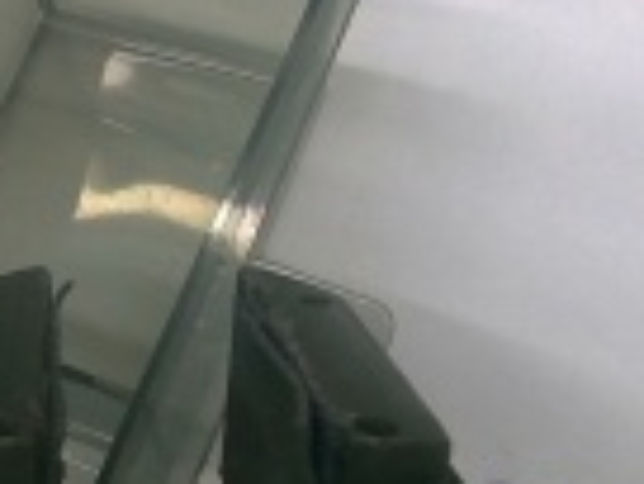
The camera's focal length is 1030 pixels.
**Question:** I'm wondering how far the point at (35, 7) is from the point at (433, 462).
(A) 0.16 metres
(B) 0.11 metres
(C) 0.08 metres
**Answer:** (B)

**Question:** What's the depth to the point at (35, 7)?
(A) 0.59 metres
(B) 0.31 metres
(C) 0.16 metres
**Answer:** (C)

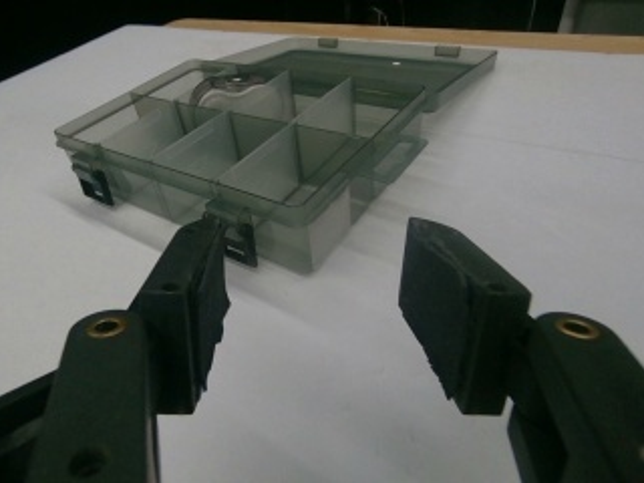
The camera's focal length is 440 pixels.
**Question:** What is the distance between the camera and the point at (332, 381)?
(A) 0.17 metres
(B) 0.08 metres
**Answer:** (A)

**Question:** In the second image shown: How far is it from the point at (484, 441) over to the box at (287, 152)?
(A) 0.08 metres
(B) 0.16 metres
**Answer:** (B)

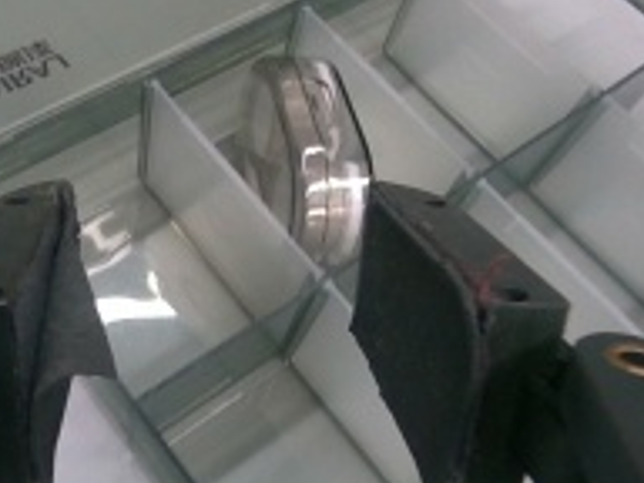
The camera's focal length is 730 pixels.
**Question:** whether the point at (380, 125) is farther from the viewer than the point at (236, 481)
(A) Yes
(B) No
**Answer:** (A)

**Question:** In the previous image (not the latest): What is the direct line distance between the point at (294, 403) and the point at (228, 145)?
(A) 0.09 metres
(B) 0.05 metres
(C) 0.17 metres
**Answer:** (C)

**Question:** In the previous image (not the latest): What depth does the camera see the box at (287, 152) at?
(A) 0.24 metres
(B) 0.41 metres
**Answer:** (A)

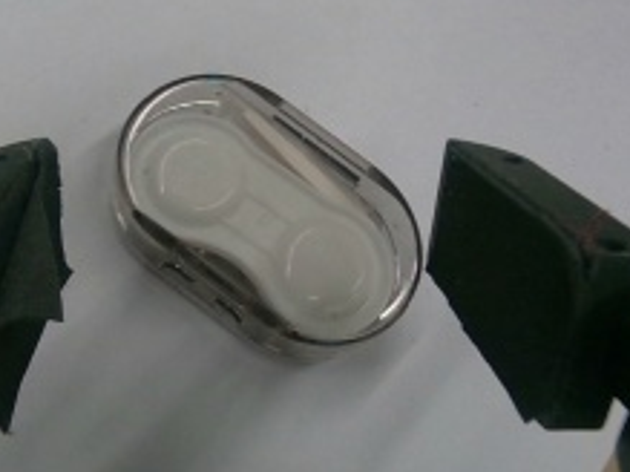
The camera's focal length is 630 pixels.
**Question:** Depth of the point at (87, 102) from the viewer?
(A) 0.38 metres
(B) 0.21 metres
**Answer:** (B)

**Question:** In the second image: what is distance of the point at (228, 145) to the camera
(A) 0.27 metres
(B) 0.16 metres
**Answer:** (A)

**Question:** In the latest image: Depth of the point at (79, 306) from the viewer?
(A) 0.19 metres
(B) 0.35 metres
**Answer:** (A)

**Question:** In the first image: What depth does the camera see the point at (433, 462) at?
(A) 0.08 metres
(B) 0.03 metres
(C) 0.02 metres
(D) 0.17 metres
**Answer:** (A)

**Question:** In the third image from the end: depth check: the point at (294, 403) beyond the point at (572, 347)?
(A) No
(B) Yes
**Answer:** (B)

